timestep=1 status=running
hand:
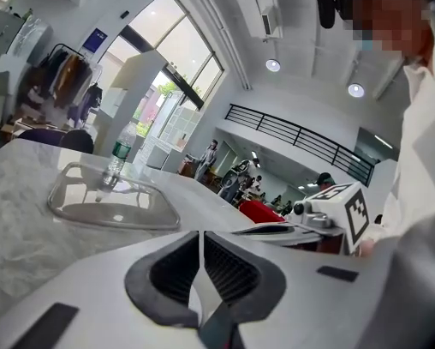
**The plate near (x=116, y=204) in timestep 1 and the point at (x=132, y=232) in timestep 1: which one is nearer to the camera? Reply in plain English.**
Of the plate near (x=116, y=204) in timestep 1 and the point at (x=132, y=232) in timestep 1, the shallower in depth is the point at (x=132, y=232) in timestep 1.

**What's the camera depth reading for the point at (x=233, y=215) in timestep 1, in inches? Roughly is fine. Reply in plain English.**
The point at (x=233, y=215) in timestep 1 is at a depth of 31 inches.

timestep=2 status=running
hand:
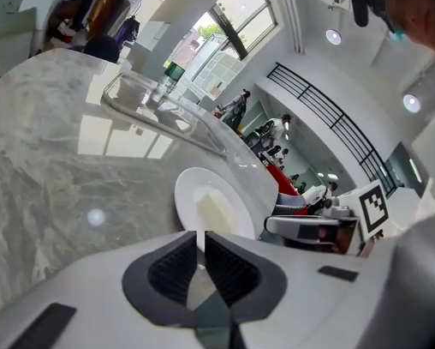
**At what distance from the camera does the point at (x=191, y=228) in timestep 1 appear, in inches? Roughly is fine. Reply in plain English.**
Relative to the camera, the point at (x=191, y=228) in timestep 1 sits at a depth of 17 inches.

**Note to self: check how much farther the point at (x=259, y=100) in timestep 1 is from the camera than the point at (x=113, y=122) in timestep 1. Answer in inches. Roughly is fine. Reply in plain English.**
Taking the point at (x=113, y=122) in timestep 1 as the reference, the point at (x=259, y=100) in timestep 1 is farther away by 144 inches.

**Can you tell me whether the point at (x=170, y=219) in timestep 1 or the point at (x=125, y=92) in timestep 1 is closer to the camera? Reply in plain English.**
Between the point at (x=170, y=219) in timestep 1 and the point at (x=125, y=92) in timestep 1, the one that comes first in depth is the point at (x=170, y=219) in timestep 1.

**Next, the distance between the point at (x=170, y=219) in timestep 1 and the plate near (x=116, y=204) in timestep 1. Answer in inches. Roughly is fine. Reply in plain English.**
distance from the point at (x=170, y=219) in timestep 1 to the plate near (x=116, y=204) in timestep 1 is roughly 7 inches

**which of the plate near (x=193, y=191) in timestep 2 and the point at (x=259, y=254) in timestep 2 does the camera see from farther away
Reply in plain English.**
Between the plate near (x=193, y=191) in timestep 2 and the point at (x=259, y=254) in timestep 2, the one lying at greater depth is the plate near (x=193, y=191) in timestep 2.

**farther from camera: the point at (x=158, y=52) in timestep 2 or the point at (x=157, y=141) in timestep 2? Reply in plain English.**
Of the point at (x=158, y=52) in timestep 2 and the point at (x=157, y=141) in timestep 2, the one farther from the camera is the point at (x=158, y=52) in timestep 2.

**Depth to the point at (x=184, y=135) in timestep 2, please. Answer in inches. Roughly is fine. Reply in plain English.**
The range from the camera to the point at (x=184, y=135) in timestep 2 is 11 inches.

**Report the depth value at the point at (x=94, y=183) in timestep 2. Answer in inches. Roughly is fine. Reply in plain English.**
The distance between the lens and the point at (x=94, y=183) in timestep 2 is 3 inches.

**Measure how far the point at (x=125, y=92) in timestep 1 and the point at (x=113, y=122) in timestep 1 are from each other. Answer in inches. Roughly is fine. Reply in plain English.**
The Euclidean distance from the point at (x=125, y=92) in timestep 1 to the point at (x=113, y=122) in timestep 1 measures 16 inches.

